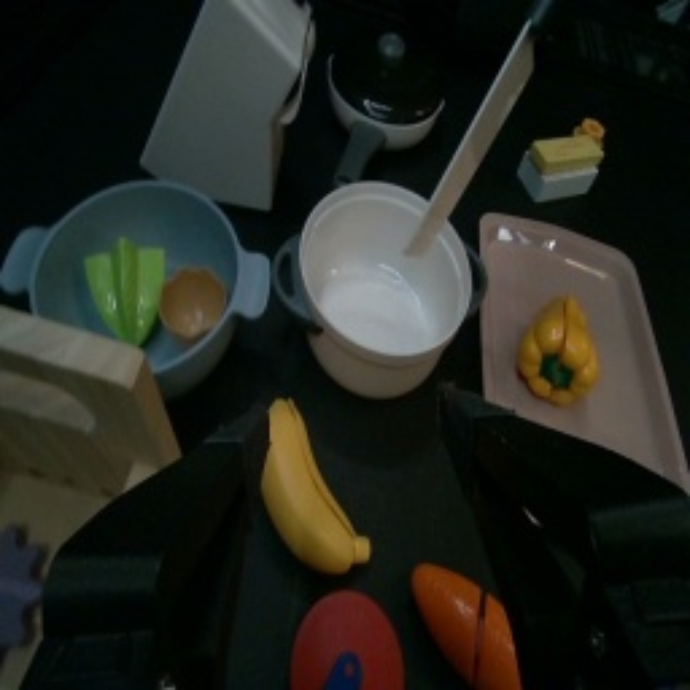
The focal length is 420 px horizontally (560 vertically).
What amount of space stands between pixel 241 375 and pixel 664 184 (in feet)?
1.72

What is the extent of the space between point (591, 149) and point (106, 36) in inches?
21.50

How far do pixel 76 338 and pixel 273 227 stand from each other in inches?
9.70

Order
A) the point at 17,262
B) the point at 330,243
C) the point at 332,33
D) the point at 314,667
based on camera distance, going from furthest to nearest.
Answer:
1. the point at 332,33
2. the point at 330,243
3. the point at 17,262
4. the point at 314,667

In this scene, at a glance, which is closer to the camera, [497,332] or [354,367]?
[354,367]

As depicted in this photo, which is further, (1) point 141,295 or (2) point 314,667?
(1) point 141,295

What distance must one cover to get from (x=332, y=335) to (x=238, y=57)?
16.3 cm

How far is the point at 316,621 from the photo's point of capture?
0.726ft

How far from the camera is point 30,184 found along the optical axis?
0.36 m

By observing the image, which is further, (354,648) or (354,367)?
(354,367)

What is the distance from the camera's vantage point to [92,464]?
7.73 inches

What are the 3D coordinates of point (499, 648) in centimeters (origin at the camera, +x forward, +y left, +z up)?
(21.1, -7.7, -11.3)

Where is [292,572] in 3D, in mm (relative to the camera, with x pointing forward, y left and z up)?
(249, 32, -100)

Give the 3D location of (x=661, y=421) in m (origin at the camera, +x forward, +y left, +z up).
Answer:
(0.328, -0.247, -0.044)

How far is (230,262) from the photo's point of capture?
288mm

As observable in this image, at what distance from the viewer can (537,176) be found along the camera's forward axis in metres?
0.44

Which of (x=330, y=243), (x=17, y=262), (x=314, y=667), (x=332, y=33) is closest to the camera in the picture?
(x=314, y=667)

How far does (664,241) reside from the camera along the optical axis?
45.6cm

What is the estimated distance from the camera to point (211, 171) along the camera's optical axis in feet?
1.15

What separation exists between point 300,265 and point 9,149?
0.31 meters

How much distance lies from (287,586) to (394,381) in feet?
0.37

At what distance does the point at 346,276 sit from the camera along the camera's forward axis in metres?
0.34

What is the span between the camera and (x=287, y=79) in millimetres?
300
